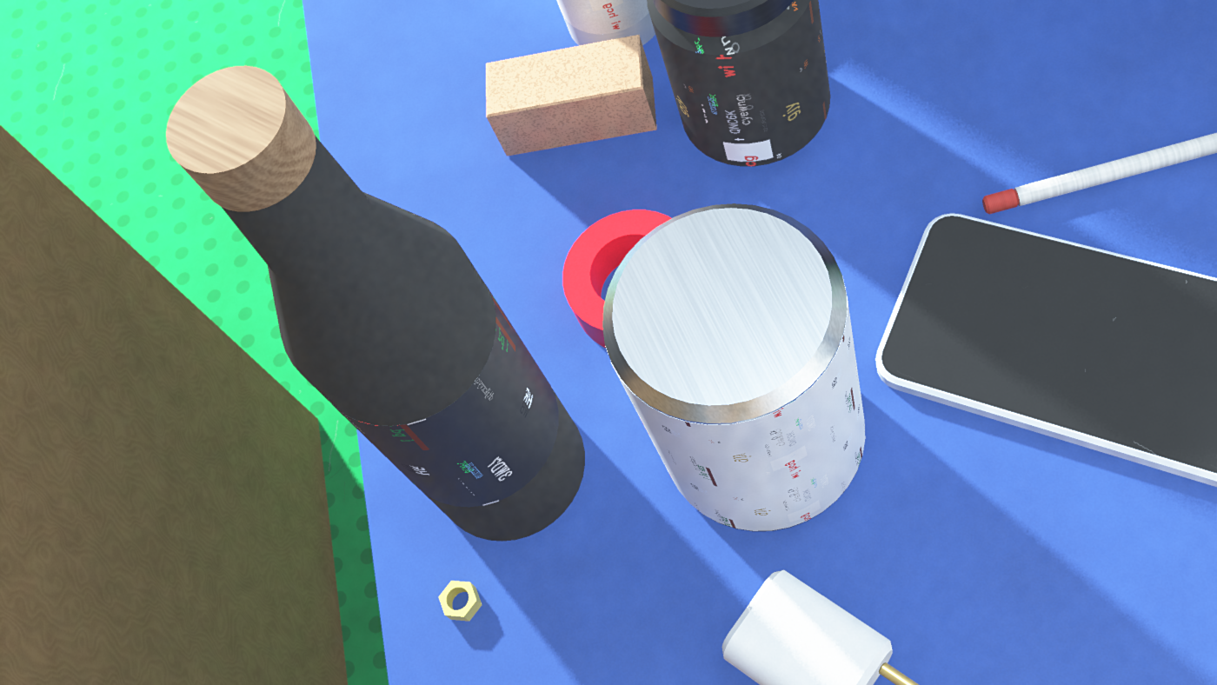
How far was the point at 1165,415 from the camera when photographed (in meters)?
0.457

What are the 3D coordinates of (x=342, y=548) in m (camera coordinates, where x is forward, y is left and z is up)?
(1.184, 0.235, -0.182)

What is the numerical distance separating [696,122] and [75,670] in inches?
18.62

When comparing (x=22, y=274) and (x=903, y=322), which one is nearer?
(x=903, y=322)

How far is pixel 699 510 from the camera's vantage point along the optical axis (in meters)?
0.482

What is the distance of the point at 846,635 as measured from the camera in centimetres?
44.0

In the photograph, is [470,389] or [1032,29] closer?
[470,389]

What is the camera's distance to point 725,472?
0.423m

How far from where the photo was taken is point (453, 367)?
38.6cm

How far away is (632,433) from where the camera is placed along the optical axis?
50.7 cm

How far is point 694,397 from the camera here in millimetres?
387

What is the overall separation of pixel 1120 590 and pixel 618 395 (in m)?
0.191

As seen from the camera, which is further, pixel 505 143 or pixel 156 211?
pixel 156 211

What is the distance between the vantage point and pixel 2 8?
159.2 centimetres

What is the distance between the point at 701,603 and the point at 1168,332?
0.622 feet

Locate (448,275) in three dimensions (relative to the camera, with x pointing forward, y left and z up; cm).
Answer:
(37.8, 4.5, 1.9)

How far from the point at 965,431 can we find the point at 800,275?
12.0cm
